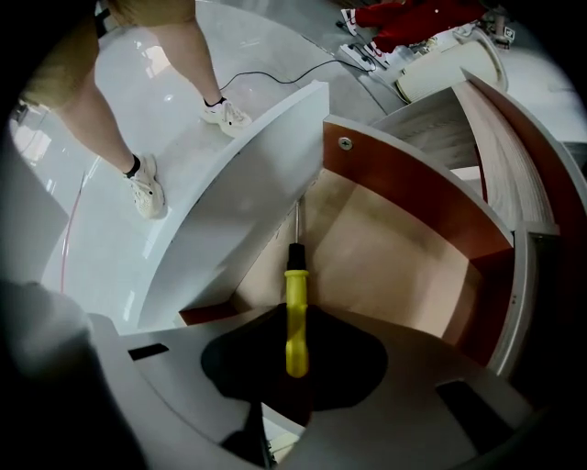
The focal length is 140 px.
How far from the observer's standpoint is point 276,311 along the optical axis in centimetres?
9.7

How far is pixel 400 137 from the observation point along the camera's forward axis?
14.04 inches

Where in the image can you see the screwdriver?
(293, 289)

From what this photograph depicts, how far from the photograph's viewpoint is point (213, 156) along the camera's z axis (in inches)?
14.08

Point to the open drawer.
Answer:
[394, 258]
